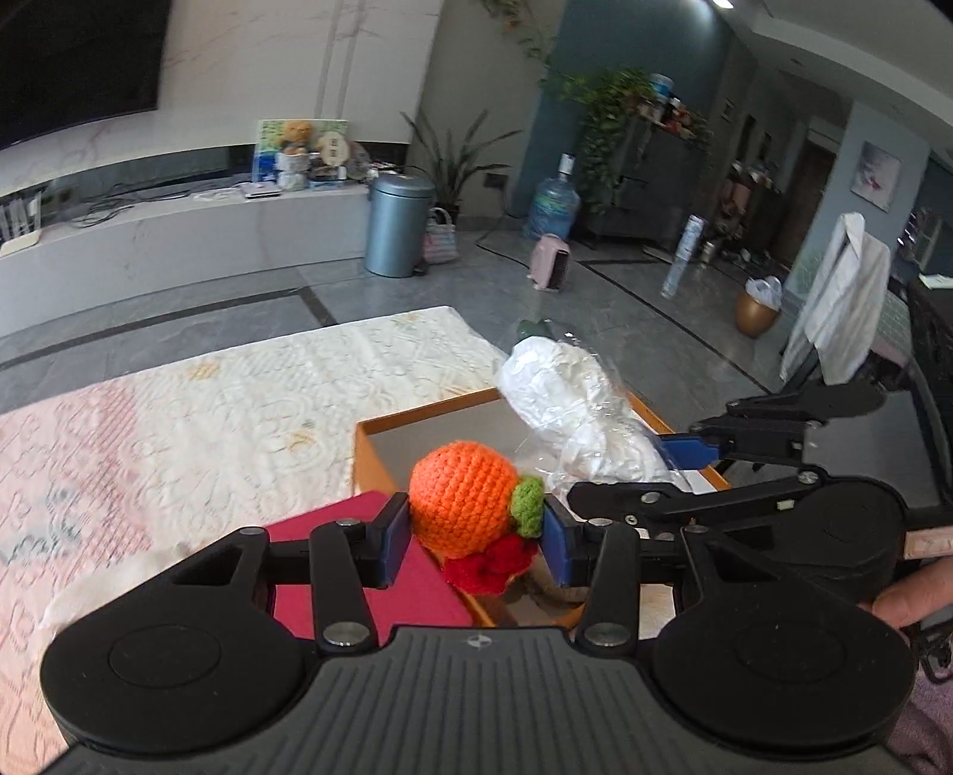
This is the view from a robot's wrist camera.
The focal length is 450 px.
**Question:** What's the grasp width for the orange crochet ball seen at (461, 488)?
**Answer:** 3.2 centimetres.

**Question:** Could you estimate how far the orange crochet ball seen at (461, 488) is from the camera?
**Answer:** 13.3 centimetres.

